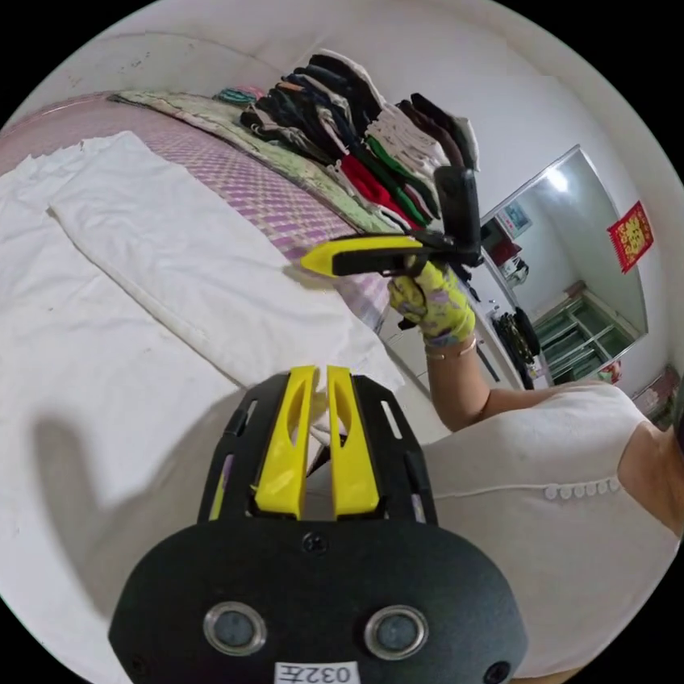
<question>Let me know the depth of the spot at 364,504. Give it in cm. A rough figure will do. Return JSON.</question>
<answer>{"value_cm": 6}</answer>
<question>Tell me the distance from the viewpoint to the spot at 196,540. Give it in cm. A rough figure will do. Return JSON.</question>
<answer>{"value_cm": 4}</answer>
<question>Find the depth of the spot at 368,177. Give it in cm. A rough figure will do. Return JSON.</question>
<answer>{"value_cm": 56}</answer>
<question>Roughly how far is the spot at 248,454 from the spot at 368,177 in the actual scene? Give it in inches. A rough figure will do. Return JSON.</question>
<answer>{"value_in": 28}</answer>
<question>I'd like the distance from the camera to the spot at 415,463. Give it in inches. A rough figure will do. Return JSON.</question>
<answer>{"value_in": 3}</answer>
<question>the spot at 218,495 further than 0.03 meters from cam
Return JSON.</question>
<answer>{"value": true}</answer>
